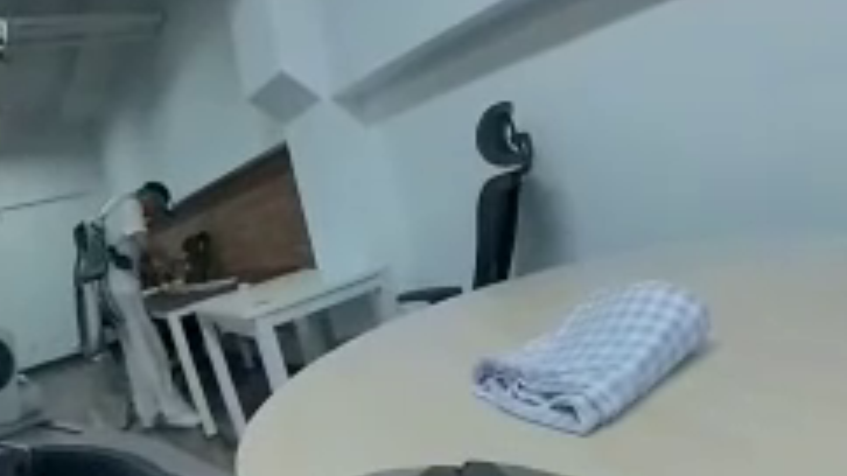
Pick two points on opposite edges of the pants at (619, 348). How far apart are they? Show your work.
Physical span ≈ 23.4 cm
Endpoints: (509, 412), (700, 302)
Span in pixels = √((700 − 509)² + (412 − 302)²) = 220 px
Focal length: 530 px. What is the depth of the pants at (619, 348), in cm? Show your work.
Depth = focal length × physical span ÷ span in pixels = 530 × 23.4 ÷ 220 = 56.4 cm
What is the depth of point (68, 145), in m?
5.126
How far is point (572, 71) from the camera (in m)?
1.537
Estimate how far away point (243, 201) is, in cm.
337.5
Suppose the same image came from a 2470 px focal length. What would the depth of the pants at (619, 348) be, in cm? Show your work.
Depth = focal length × physical span ÷ span in pixels = 2470 × 23.4 ÷ 220 = 262.7 cm
